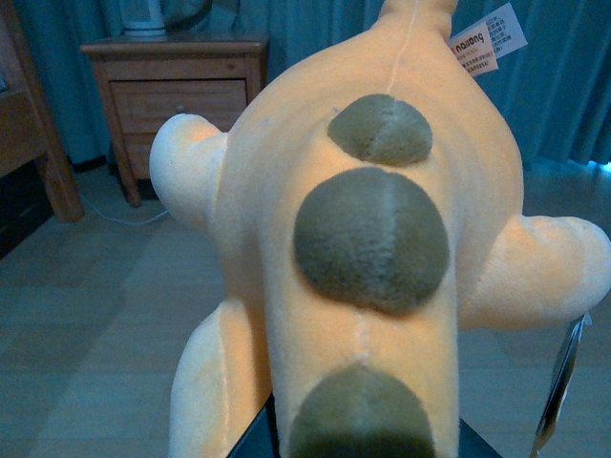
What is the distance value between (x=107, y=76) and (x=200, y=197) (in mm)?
1208

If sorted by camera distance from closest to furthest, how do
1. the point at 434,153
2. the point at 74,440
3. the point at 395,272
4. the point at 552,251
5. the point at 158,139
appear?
1. the point at 395,272
2. the point at 434,153
3. the point at 552,251
4. the point at 158,139
5. the point at 74,440

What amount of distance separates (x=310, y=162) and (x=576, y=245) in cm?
9.2

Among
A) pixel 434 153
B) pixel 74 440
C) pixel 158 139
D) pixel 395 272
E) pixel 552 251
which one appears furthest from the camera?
pixel 74 440

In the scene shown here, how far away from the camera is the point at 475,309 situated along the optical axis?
11.8 centimetres

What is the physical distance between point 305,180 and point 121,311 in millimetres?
941

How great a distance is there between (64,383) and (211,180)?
79.8 centimetres

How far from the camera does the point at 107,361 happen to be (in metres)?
0.76

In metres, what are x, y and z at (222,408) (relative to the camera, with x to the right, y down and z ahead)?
(-0.023, 0.048, 0.104)

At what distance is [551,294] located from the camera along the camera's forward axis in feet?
0.37

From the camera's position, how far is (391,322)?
5.9 cm

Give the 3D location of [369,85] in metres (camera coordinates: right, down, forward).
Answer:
(0.017, -0.040, 0.101)

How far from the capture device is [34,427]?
0.64 meters

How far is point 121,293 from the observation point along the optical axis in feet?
3.06

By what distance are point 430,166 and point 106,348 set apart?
0.88 m

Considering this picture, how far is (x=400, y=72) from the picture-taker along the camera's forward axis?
114 millimetres

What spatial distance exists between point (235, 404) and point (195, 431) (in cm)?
1.3

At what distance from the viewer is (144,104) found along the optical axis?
1.14 metres

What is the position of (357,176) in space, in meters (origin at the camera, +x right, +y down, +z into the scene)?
(0.008, -0.009, 0.062)

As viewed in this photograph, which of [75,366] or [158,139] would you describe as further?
[75,366]

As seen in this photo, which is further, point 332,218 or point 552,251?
point 552,251

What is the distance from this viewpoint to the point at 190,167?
127 millimetres

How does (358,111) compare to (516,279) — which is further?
(516,279)
